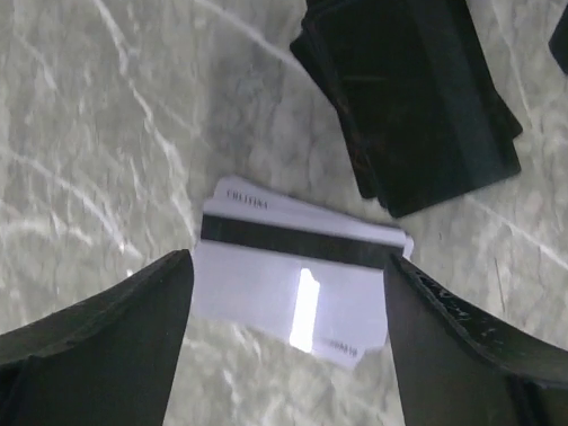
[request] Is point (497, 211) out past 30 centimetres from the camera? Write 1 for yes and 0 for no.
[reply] 0
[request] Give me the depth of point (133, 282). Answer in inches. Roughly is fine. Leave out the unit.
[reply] 5
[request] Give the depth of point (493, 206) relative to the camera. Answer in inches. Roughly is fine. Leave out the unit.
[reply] 8
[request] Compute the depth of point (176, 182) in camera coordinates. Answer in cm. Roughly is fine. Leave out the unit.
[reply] 21
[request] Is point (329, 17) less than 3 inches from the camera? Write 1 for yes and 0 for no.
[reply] 0
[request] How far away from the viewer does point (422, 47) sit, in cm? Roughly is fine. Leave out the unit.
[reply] 18
